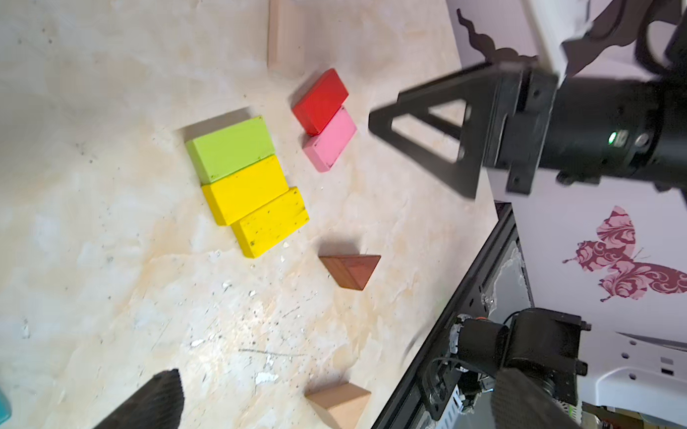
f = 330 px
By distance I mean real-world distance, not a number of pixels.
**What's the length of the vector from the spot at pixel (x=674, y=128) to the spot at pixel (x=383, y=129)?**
About 6.2 in

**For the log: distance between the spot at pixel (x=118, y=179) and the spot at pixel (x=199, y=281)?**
About 3.1 in

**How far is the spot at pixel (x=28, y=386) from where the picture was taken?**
About 6.5 in

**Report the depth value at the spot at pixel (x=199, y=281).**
About 9.0 in

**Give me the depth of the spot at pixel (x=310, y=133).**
About 11.9 in

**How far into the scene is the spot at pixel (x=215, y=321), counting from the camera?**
About 9.3 in

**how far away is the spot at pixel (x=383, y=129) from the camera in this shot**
About 8.5 in

